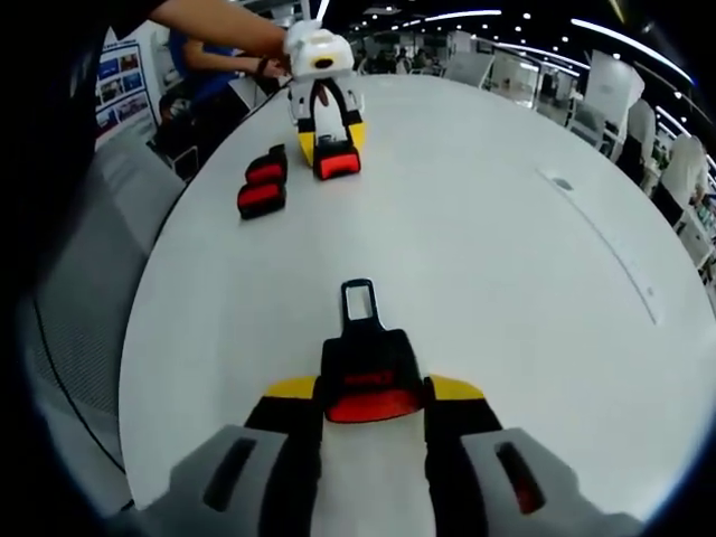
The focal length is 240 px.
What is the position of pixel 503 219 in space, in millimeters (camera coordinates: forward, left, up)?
(206, -138, 55)

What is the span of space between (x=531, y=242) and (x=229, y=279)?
0.919 ft

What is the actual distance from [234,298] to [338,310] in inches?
3.48

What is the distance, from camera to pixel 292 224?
21.7 cm

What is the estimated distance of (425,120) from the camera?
1.336 feet

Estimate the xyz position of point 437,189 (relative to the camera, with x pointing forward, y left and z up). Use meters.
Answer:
(0.238, -0.077, 0.092)

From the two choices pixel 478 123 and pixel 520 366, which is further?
pixel 478 123

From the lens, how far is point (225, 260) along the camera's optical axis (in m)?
0.195

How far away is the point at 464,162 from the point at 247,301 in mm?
308

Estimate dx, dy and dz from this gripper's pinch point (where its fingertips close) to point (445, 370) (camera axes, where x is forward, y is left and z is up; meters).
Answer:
(0.003, -0.043, 0.004)

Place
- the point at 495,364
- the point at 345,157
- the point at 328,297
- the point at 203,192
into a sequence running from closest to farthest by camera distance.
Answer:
the point at 495,364, the point at 328,297, the point at 345,157, the point at 203,192

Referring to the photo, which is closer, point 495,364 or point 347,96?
point 495,364

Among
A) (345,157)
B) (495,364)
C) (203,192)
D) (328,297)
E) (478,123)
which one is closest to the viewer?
(495,364)

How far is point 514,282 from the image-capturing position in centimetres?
16.2

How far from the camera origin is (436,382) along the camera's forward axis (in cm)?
9.5

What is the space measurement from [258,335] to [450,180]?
9.87 inches

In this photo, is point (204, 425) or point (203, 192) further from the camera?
point (203, 192)

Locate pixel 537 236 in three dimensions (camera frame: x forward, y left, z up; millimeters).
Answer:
(191, -171, 38)

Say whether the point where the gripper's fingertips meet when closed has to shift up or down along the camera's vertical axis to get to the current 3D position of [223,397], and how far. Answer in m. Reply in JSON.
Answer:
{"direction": "down", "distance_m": 0.021}

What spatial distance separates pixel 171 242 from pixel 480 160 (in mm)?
439

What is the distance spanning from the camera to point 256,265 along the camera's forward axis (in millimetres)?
187

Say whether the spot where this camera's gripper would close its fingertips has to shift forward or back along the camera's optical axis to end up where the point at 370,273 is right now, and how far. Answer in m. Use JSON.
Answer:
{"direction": "forward", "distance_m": 0.050}

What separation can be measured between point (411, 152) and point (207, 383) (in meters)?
0.350

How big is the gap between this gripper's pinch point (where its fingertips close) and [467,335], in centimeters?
6.6

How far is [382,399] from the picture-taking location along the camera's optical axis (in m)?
0.096

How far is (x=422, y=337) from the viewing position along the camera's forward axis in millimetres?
143

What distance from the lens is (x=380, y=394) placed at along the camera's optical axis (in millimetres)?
97
